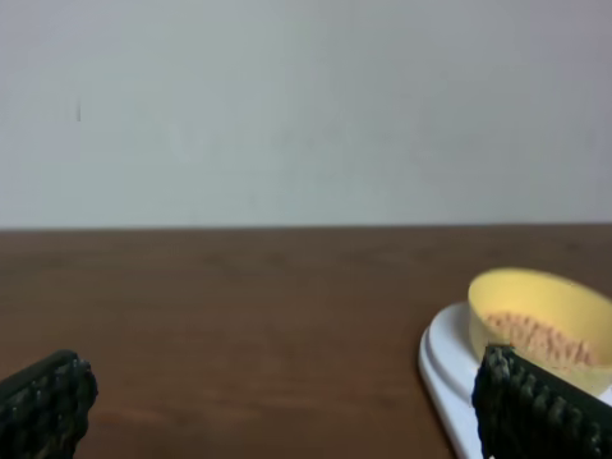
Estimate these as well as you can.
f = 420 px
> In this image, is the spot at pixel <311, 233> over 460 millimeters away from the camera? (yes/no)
Yes.
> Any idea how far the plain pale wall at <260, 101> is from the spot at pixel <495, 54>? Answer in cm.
33.6 centimeters.
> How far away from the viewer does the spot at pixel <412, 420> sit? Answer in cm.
32.2 centimeters.
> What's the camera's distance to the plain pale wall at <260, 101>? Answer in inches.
22.2 inches.
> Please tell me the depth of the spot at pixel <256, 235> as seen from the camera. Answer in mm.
600 millimeters.
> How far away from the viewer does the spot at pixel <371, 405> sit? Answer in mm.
332 millimeters.
